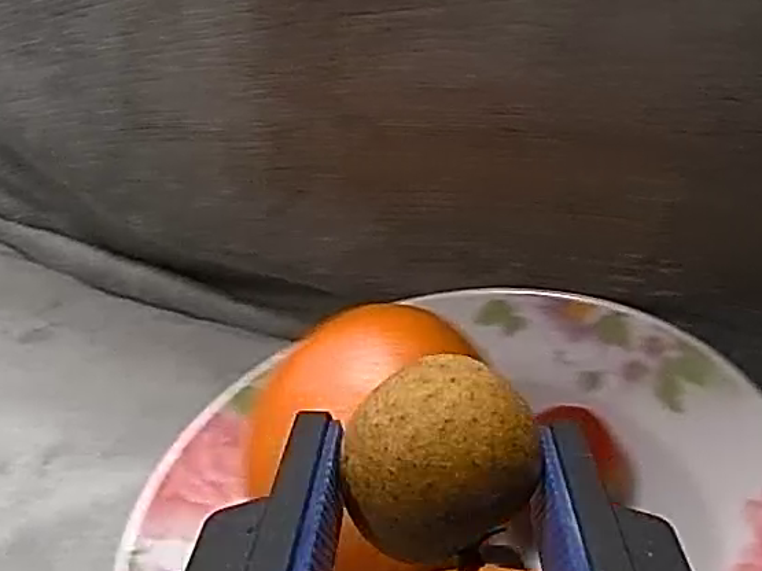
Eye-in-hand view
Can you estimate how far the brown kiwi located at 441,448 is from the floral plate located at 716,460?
about 12.9 centimeters
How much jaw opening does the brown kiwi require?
about 2.8 centimeters
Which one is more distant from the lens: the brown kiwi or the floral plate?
the floral plate
